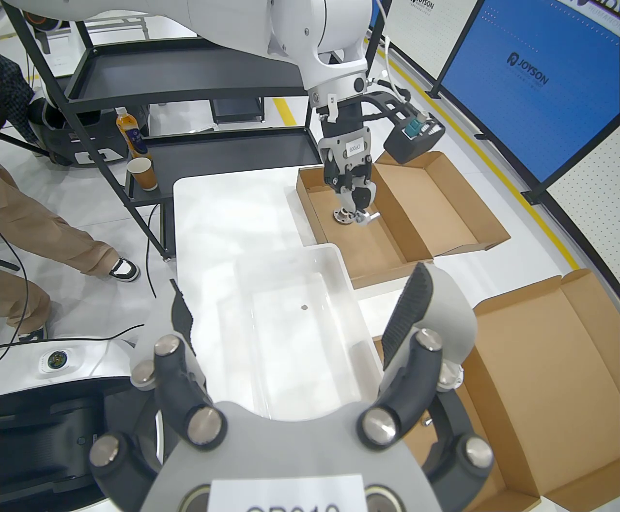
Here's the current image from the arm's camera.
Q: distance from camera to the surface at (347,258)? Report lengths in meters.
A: I'd estimate 0.536 meters.
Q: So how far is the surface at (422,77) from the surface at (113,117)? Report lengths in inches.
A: roughly 101.2 inches
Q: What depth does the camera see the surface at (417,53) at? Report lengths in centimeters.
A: I'd estimate 209.5 centimeters.
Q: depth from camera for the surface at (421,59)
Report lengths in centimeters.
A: Its depth is about 207.7 centimeters.
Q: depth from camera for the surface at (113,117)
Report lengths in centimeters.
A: It's roughly 106.1 centimeters from the lens.
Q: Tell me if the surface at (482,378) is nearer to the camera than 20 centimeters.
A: No.
